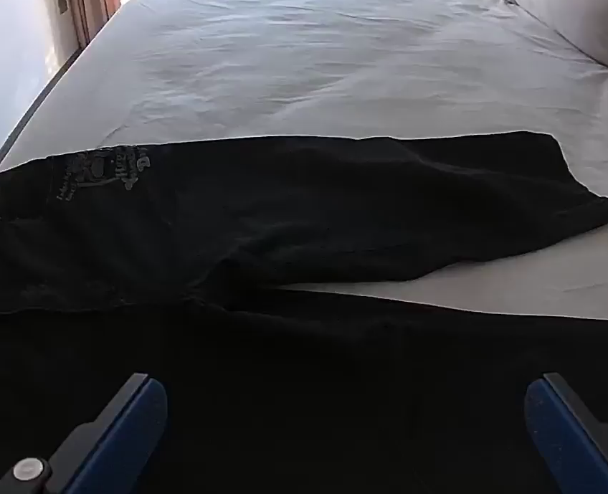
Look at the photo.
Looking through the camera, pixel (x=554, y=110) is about 64.9cm away.
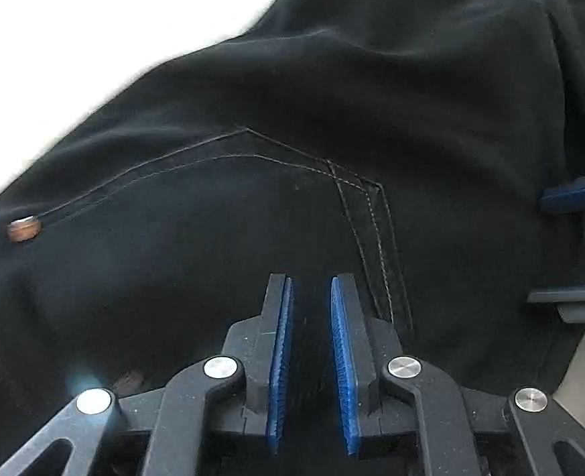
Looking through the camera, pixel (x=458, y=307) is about 15.9cm away.
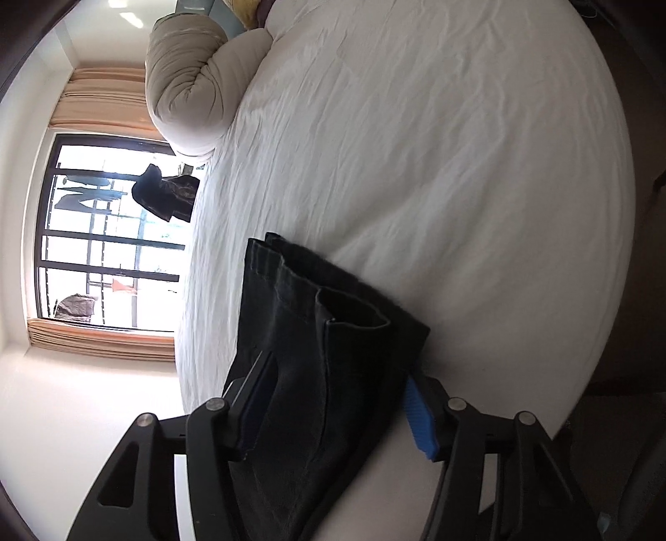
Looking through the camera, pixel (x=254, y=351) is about 24.2cm away.
